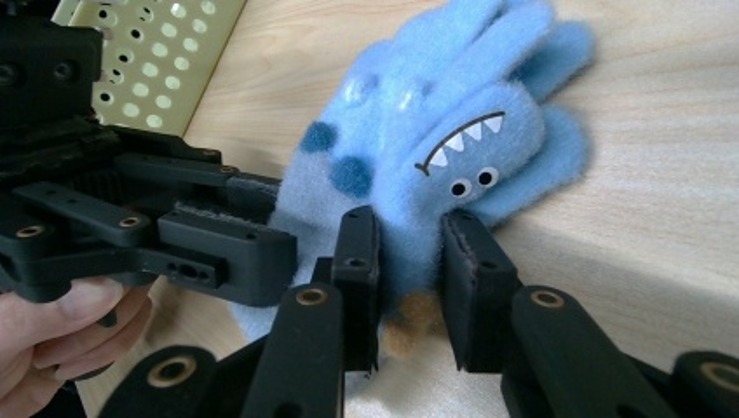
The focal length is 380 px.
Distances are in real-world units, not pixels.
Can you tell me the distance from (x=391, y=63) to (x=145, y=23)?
0.217 metres

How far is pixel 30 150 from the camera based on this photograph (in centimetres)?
13.4

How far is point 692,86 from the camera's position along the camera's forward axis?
0.087 m

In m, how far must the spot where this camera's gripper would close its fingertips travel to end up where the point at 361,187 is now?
0.018

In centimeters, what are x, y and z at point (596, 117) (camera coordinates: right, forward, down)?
(5.9, 9.8, -2.4)

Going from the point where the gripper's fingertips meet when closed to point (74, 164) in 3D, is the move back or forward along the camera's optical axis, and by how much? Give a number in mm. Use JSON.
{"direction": "forward", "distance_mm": 25}

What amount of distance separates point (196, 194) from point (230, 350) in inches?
2.72

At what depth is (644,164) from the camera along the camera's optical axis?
0.087m

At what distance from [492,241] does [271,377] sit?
0.161 ft

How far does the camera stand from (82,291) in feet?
0.403

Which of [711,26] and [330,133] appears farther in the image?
[330,133]

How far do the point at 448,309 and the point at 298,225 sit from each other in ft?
0.203

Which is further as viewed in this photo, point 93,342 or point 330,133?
point 93,342

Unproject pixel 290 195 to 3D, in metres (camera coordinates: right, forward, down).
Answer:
(-0.026, 0.126, -0.004)

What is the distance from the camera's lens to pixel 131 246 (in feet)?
0.349

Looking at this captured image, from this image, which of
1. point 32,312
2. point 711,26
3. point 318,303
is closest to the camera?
point 318,303

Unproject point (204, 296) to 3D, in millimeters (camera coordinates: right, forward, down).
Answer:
(-83, 192, 45)

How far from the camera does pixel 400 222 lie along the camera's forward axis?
3.44 inches

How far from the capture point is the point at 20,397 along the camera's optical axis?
15.0 cm

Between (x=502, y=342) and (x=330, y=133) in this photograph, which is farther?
(x=330, y=133)

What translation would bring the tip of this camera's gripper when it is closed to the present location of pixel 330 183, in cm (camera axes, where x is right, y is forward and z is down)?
(-2.1, 1.0, -1.5)

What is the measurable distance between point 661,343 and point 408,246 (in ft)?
0.178

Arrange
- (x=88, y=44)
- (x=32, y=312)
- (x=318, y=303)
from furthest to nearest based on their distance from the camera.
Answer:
(x=88, y=44), (x=32, y=312), (x=318, y=303)

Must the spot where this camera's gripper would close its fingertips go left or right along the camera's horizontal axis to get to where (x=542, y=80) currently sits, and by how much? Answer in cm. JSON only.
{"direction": "right", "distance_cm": 3.2}

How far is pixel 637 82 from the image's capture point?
0.309ft

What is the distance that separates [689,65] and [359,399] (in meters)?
0.122

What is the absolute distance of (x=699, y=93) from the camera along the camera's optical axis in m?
0.085
